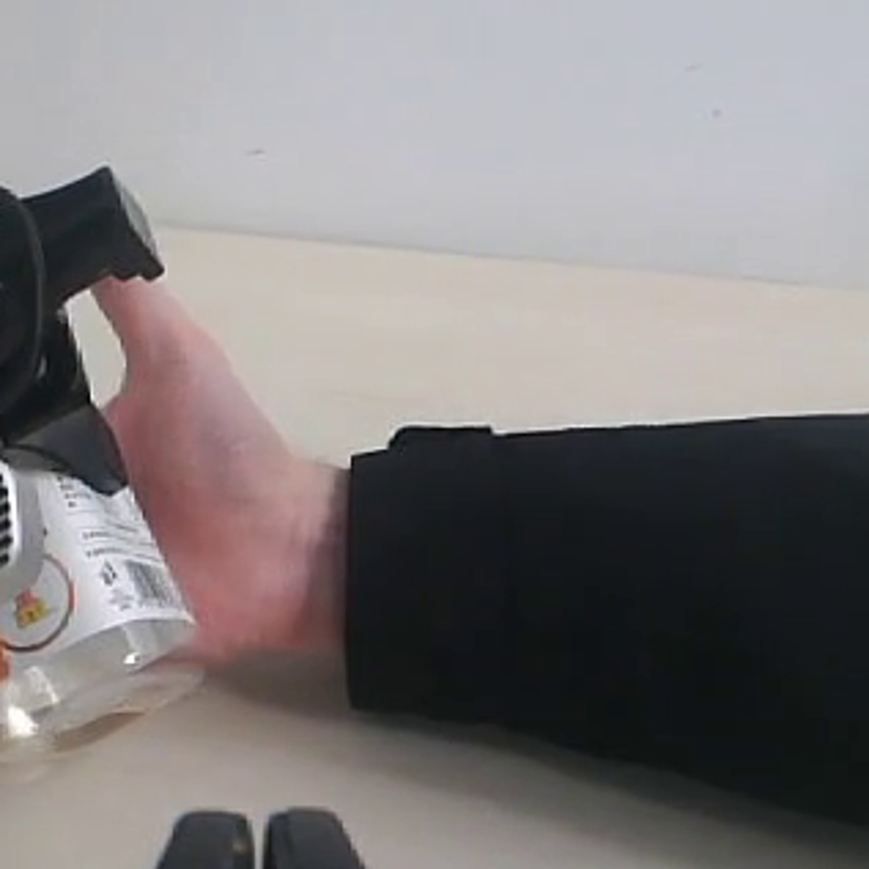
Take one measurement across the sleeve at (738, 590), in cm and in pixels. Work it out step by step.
Real size ≈ 10.4 cm
Opposite edges: (738, 420), (738, 793)
Size in the image = 793 - 420 = 373 px
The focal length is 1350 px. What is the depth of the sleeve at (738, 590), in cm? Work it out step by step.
Depth = focal length × real size / size in the image = 1350 × 10.4 / 373 = 37.6 cm
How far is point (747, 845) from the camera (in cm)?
39.7
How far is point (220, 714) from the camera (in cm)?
43.4
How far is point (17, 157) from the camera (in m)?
0.69
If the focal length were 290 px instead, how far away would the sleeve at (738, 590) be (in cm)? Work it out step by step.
Depth = focal length × real size / size in the image = 290 × 10.4 / 373 = 8.1 cm
